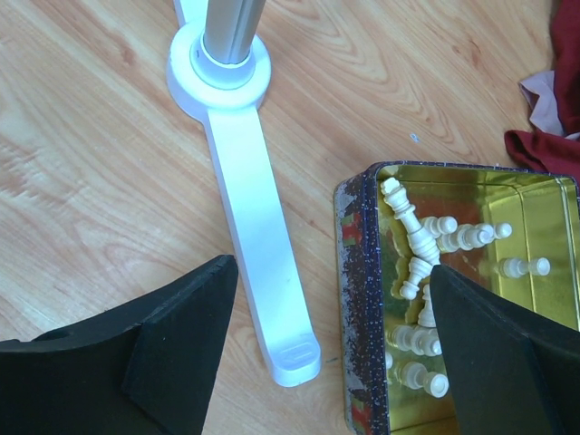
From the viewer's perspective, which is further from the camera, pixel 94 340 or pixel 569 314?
pixel 569 314

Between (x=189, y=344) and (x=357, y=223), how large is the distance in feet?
0.452

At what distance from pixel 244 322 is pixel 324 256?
0.065 meters

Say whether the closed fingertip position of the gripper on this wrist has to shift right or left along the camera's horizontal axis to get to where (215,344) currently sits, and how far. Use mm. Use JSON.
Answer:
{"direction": "left", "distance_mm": 40}

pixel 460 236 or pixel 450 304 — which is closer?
pixel 450 304

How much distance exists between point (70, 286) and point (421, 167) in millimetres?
203

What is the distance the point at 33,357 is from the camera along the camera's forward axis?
2.14 inches

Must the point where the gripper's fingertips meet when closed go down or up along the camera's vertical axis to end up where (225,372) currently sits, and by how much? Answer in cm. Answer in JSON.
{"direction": "down", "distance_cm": 7.0}

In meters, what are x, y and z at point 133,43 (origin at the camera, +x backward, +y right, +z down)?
(-0.243, -0.092, -0.103)

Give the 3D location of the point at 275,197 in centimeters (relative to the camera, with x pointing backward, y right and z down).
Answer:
(-23.3, -0.8, -1.2)

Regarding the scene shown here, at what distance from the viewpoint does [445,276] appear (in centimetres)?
12.6

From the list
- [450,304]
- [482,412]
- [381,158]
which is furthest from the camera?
[381,158]

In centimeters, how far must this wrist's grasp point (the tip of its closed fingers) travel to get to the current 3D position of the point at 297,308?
8.6

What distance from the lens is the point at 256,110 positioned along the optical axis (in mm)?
236

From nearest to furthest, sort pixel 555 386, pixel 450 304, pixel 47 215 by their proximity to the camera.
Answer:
pixel 555 386 < pixel 450 304 < pixel 47 215

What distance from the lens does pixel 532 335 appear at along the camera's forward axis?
74mm

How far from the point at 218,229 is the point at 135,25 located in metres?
0.132

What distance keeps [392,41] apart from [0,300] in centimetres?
29.8

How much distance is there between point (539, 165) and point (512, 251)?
2.85 inches

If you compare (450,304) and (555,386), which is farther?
(450,304)

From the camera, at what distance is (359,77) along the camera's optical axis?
284 mm

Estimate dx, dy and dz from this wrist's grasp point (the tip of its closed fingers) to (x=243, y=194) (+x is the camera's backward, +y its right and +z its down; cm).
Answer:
(-7.9, -4.2, -3.3)

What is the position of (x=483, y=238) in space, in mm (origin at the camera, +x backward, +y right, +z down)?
(-239, 125, 14)

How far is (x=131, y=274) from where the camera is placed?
0.736 ft

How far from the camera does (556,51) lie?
0.346 metres

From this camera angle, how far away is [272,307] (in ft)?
0.732

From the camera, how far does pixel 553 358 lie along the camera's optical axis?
0.202 ft
